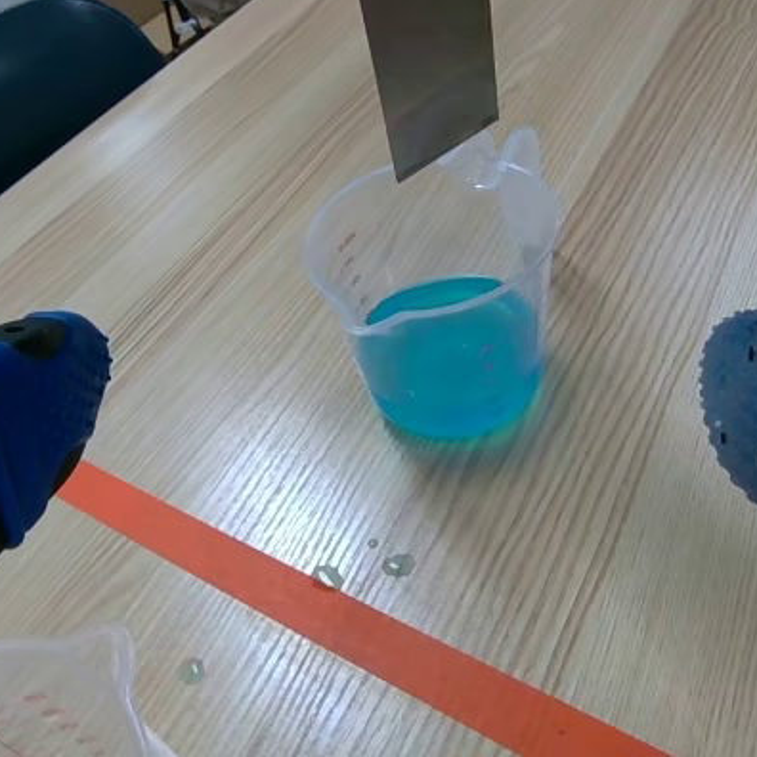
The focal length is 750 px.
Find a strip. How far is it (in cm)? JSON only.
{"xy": [452, 681], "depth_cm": 24.2}
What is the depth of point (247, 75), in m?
0.60
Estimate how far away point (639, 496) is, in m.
0.27
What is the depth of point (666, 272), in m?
0.35
